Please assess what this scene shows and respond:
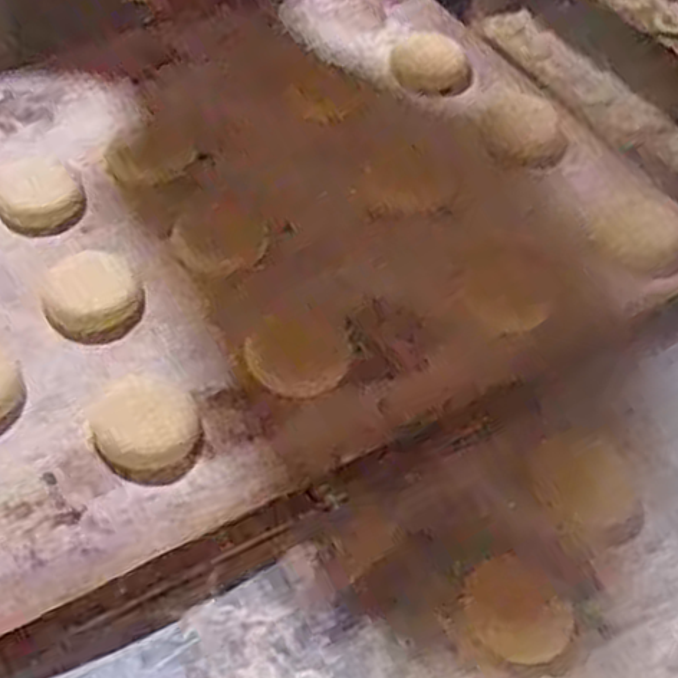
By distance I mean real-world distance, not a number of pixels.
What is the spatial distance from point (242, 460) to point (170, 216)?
0.645ft

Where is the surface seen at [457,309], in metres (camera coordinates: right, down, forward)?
(0.075, -0.019, 0.699)

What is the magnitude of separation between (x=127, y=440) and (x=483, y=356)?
22.3cm

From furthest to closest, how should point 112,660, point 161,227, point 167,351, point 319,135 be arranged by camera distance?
1. point 319,135
2. point 161,227
3. point 167,351
4. point 112,660

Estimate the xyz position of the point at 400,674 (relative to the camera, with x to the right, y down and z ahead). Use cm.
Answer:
(3.0, 17.1, 55.8)

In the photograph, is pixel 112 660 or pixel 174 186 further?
pixel 174 186

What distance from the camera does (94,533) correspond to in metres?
0.56

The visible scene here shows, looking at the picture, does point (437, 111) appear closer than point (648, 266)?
No

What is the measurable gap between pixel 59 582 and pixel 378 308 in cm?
26.4

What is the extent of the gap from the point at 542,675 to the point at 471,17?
1.73 m

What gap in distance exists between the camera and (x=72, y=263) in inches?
26.58

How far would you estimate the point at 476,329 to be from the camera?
68.7 cm

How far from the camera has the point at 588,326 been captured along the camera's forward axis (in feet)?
2.29

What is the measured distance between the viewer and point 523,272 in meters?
0.72

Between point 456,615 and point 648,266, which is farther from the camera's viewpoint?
point 648,266

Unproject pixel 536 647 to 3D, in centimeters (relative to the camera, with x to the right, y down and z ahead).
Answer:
(10.2, 16.0, 57.5)

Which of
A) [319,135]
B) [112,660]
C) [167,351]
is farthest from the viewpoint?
[319,135]

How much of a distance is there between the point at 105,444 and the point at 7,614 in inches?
4.29

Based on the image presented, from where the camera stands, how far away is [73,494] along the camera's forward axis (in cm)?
57.4

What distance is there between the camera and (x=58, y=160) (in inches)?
28.51

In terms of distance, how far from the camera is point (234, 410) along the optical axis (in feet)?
2.04

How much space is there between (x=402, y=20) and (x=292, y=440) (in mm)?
407

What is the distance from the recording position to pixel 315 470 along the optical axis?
1.990 ft
